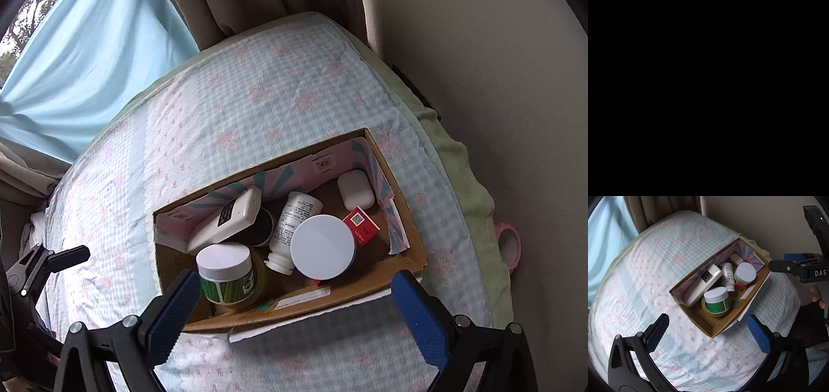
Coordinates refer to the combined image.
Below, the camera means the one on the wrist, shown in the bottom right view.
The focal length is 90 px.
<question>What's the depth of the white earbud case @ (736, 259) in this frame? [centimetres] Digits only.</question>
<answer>36.7</answer>
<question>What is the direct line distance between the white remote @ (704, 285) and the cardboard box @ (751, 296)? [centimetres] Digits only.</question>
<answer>14.4</answer>
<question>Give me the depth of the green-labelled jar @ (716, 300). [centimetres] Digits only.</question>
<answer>24.2</answer>
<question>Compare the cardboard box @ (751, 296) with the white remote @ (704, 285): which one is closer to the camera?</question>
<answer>cardboard box</answer>
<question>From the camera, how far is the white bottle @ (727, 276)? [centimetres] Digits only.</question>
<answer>31.7</answer>
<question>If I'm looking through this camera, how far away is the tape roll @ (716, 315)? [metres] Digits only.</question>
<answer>0.281</answer>
